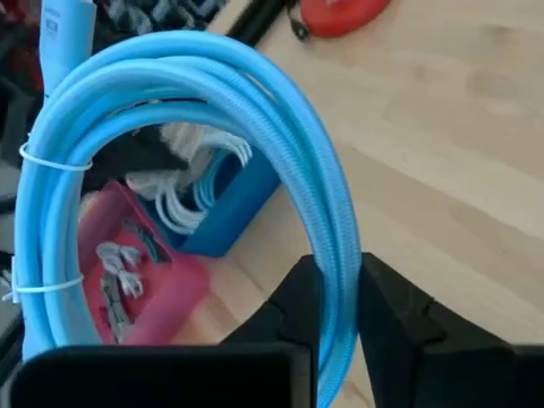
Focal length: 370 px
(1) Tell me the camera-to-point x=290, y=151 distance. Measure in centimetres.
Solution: 9.6 cm.
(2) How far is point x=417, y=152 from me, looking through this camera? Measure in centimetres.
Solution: 36.3 cm.
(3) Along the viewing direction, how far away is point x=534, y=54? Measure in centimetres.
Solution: 32.9 cm.
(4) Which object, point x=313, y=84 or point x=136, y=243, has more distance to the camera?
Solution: Point x=136, y=243.
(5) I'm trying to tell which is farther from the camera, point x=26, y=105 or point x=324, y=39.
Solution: Point x=324, y=39.
